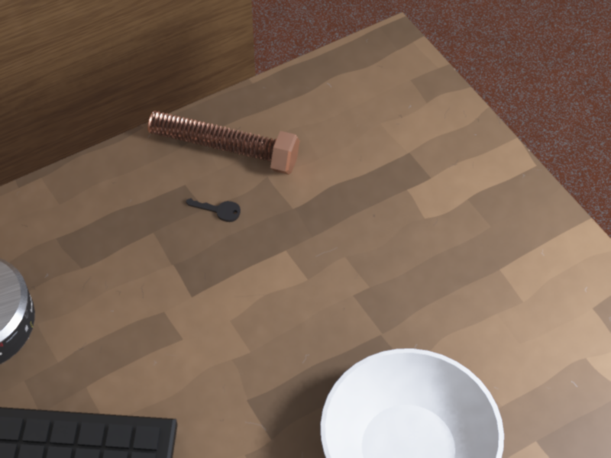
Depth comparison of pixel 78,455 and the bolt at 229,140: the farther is the bolt at 229,140.
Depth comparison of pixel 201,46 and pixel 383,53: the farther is pixel 201,46.
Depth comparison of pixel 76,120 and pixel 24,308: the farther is pixel 76,120.
